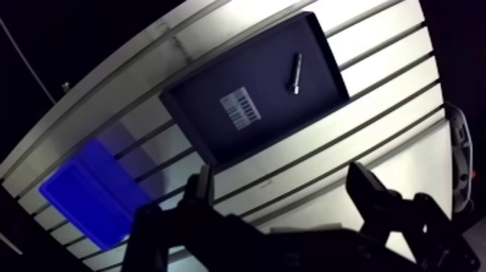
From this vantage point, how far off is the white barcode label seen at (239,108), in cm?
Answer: roughly 36.1 cm
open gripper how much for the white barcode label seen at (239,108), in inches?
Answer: roughly 1.4 in
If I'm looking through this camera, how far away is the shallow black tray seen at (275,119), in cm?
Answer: roughly 36.9 cm
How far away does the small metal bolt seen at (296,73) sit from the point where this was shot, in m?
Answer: roughly 0.333 m
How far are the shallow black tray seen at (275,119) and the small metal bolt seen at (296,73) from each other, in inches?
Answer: roughly 2.8 in
